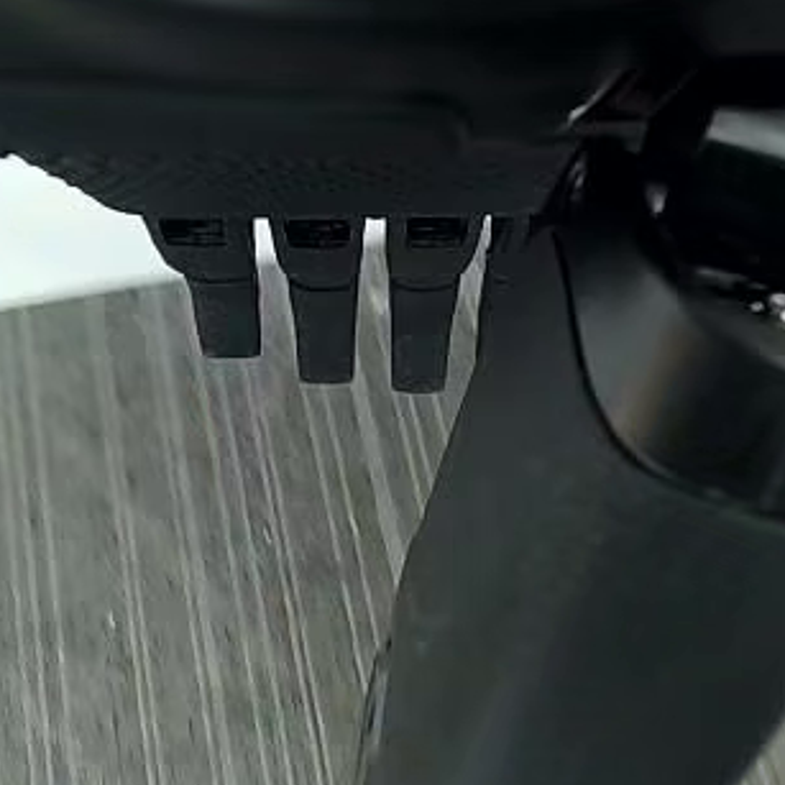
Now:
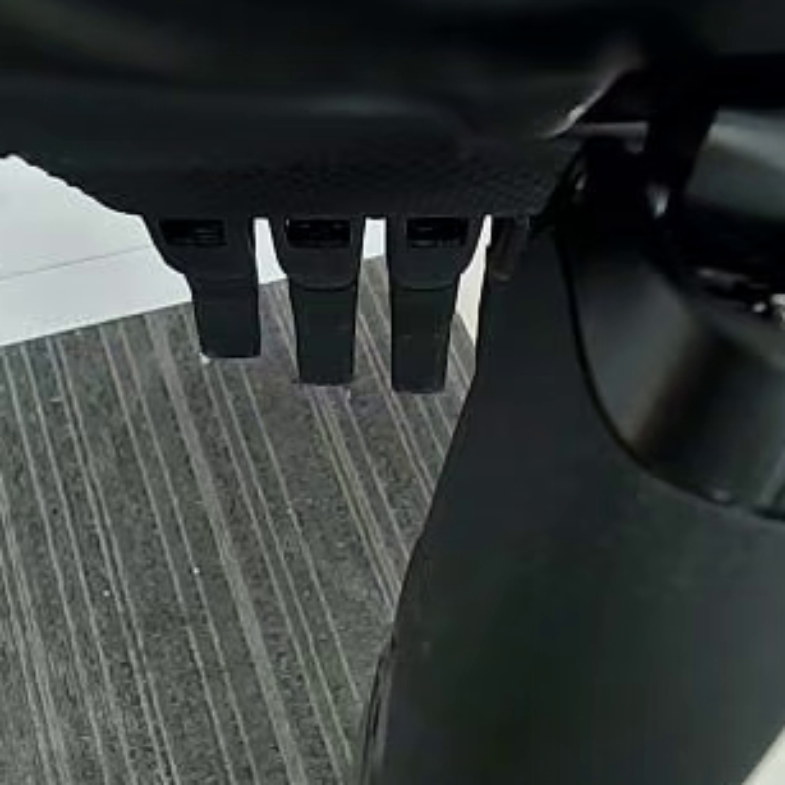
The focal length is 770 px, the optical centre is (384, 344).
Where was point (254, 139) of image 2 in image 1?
on the gripper
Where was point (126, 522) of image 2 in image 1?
[290, 468]
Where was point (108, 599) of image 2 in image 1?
[269, 542]
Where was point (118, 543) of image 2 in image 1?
[281, 488]
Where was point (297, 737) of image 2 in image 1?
hidden
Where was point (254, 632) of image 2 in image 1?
hidden
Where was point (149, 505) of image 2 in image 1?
[313, 453]
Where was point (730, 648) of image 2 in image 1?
on the gripper
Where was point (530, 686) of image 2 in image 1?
on the gripper
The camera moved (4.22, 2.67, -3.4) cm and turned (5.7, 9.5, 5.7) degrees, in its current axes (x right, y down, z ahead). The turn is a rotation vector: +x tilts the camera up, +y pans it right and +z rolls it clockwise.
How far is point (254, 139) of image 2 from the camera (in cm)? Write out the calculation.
In image 1: it moves with the camera, so can't triangulate
Depth ≈ 6.1 cm
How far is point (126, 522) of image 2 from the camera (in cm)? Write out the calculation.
In image 1: (290, 468)
Lens distortion: small
With the camera's turn undone = (290, 468) rotated by (-5.7, -9.5, -5.7) degrees = (171, 570)
Disparity in y = 570 - 522 = 48 px
Pixels from centre = 570 - 344 = 226 px
Depth = (focal length · move down - pixels from centre · move ahead) / disparity = (770 · 2.67 - 226 · (-3.4)) / 48 = (2055.9 - (-768.4)) / 48 = 2824.3 / 48 = 58.8 cm
